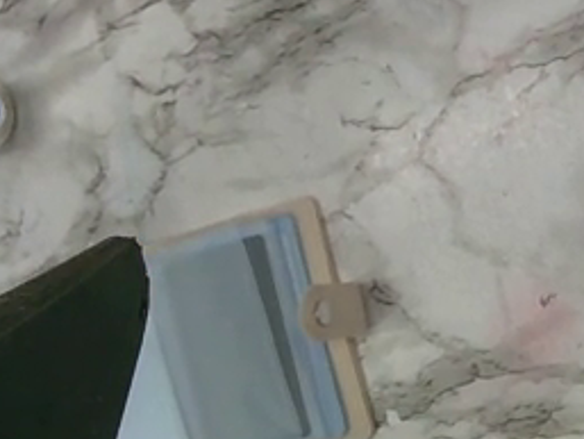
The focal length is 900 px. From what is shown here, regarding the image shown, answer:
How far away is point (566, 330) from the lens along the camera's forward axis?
33.7cm

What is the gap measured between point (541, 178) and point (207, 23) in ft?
0.549

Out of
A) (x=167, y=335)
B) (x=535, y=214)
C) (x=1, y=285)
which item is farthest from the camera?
(x=1, y=285)

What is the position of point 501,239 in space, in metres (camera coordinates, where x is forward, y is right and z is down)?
(0.347, 0.083, 0.008)

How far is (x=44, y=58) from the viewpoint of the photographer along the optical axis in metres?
0.452

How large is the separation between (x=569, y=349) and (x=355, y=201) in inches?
4.18

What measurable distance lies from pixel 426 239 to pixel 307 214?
0.054 m

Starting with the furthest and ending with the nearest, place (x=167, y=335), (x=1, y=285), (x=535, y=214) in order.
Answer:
(x=1, y=285) > (x=167, y=335) > (x=535, y=214)

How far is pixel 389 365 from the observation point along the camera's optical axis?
14.72 inches

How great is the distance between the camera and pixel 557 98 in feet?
1.092

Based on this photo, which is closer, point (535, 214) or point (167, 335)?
point (535, 214)

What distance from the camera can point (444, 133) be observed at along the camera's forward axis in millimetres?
356

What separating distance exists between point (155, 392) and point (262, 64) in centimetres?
15.2

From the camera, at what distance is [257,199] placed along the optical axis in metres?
0.400

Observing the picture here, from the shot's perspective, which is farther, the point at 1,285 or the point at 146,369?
the point at 1,285

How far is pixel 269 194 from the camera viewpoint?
39.7 centimetres

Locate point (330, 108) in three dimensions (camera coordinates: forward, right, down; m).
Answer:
(0.380, 0.017, -0.047)

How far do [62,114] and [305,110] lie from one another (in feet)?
0.429

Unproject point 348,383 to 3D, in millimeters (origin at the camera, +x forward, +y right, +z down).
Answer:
(378, 24, 67)

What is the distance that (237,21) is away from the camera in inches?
15.73

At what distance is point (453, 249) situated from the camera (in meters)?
0.357

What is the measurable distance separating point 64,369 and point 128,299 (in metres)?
0.025
